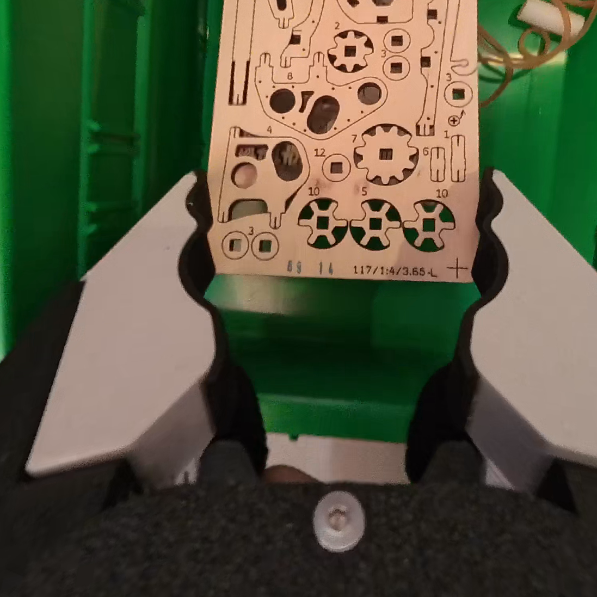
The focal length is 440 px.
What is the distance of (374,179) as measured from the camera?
139 mm

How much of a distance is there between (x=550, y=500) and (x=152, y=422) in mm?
58

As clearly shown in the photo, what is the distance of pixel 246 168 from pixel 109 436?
0.10 metres

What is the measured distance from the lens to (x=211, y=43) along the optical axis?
0.18m

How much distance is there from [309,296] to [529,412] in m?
0.14

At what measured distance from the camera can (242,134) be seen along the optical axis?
0.14m

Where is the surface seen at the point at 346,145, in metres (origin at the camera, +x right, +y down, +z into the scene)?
(0.016, -0.052, 0.138)

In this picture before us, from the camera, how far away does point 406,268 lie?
14.1cm

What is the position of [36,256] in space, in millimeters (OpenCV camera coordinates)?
(-65, -12, 118)

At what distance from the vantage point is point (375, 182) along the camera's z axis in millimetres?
139

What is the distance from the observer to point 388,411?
16.8 centimetres

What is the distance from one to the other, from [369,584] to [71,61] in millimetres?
129

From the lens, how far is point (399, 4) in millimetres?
129

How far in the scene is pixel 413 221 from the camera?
0.14 meters

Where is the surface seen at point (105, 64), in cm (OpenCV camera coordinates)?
(-5.6, -6.9, 12.5)

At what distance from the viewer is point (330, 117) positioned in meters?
0.14
